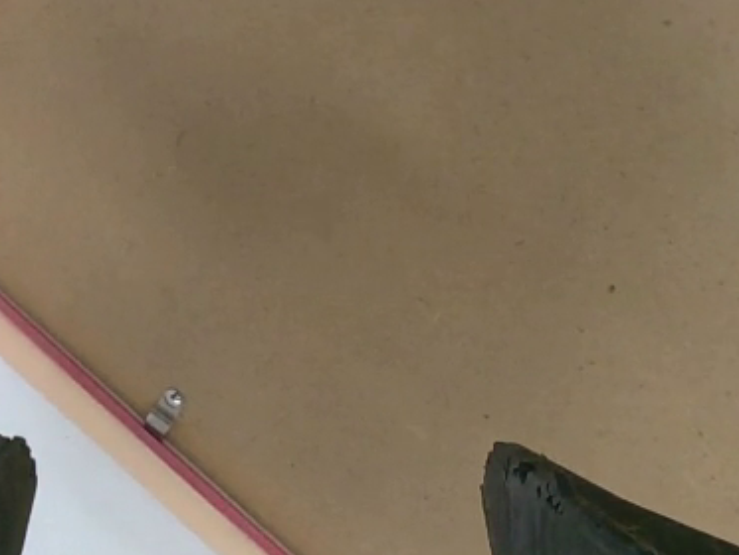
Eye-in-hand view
> Report the depth value at the small metal clip seen at (165, 411).
(a) 23.1cm
(b) 49.0cm
a
> How far is the small metal clip seen at (165, 411) from the surface at (371, 548)?
(a) 2.6cm
(b) 1.5cm
(c) 7.5cm
(d) 4.4cm
c
> depth of the surface at (726, 456)
(a) 10.8cm
(b) 19.3cm
b
